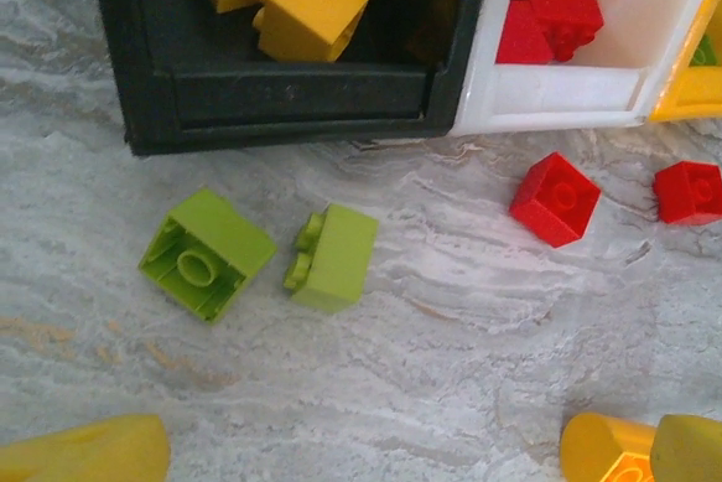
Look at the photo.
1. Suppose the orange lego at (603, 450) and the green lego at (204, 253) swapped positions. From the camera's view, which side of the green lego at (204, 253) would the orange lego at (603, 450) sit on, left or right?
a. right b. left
b
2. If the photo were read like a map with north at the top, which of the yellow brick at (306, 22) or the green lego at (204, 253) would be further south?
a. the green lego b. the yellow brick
a
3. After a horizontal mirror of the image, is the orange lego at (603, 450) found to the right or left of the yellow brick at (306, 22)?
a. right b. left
b
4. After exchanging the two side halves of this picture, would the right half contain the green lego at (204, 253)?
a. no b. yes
b
